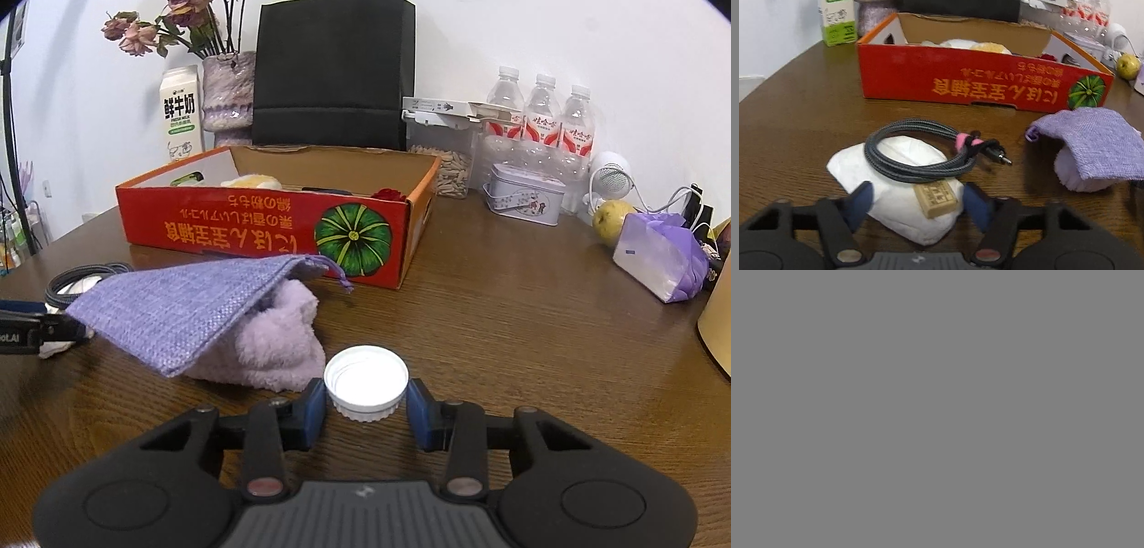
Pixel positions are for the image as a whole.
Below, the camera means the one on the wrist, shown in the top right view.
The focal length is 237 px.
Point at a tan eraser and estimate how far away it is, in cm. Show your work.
Position in the image: (936, 198)
Endpoints: (918, 203), (953, 191)
Apparent size = √((953 - 918)² + (203 - 191)²) = 37 px
Physical size ≈ 2.5 cm
Depth = focal length × physical size / apparent size = 237 × 2.5 / 37 = 16.0 cm
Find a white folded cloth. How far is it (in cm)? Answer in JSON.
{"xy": [901, 203], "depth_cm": 15.7}
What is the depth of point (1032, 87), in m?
0.256
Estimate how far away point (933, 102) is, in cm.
28.7
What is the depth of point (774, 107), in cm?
28.1
